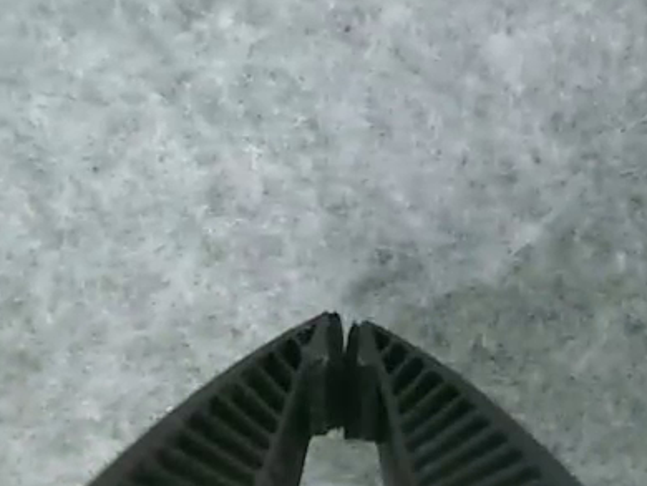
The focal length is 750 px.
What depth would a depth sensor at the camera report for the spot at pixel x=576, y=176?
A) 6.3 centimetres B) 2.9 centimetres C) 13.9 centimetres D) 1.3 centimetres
C
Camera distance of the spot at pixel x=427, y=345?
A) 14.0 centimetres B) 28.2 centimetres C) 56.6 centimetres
A
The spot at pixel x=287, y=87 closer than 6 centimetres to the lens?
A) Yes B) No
B
